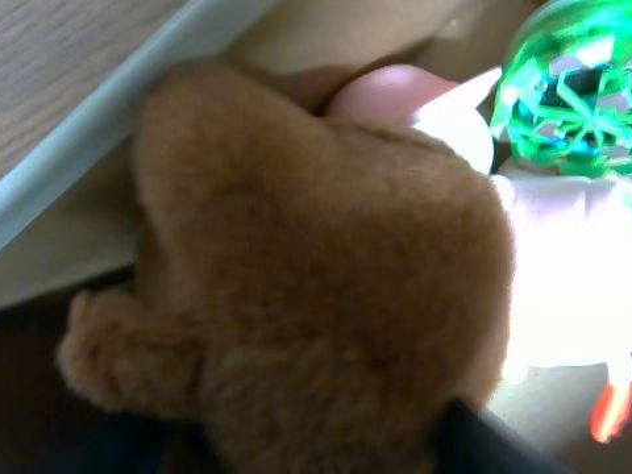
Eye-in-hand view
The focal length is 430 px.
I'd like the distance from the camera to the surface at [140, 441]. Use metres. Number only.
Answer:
0.066
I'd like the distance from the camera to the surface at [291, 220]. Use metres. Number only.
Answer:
0.076
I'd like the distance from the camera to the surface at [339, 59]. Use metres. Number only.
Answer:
0.154
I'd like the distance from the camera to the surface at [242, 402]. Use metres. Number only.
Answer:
0.070
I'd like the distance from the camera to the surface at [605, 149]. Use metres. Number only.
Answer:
0.115
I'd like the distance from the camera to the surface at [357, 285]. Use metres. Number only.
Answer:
0.074
